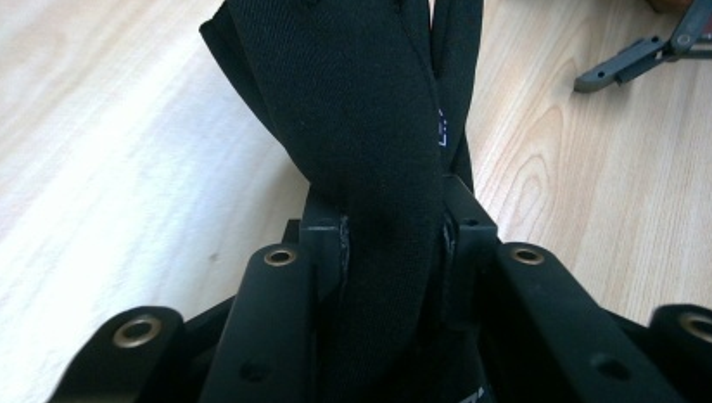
Please give distance of the glove located at (362, 108) from the spot at (424, 251).
(A) 0.035 metres
(B) 0.085 metres
(C) 0.054 metres
-> (A) 0.035 metres
I want to know how far the spot at (560, 334) is from the spot at (180, 362).
(A) 0.060 metres
(B) 0.097 metres
-> (A) 0.060 metres
In three-dimensional space, how far apart are the spot at (553, 134) and the spot at (688, 198)?
(A) 0.088 metres
(B) 0.060 metres
(C) 0.040 metres
-> (A) 0.088 metres
The spot at (344, 251) from the spot at (584, 268), distance?
(A) 0.157 metres
(B) 0.076 metres
-> (A) 0.157 metres
Estimate the distance from the camera to the glove located at (362, 108).
(A) 0.150 metres
(B) 0.082 metres
-> (B) 0.082 metres
How far is the spot at (344, 251) from me, looking through this camera?
(A) 0.385 metres
(B) 0.184 metres
(C) 0.088 metres
-> (C) 0.088 metres
So which is further, the spot at (560, 334) or the spot at (424, 251)?
(A) the spot at (424, 251)
(B) the spot at (560, 334)
-> (A) the spot at (424, 251)
Which has more distance from the camera: the spot at (688, 198) or the spot at (180, 362)?
(A) the spot at (180, 362)
(B) the spot at (688, 198)
-> (B) the spot at (688, 198)
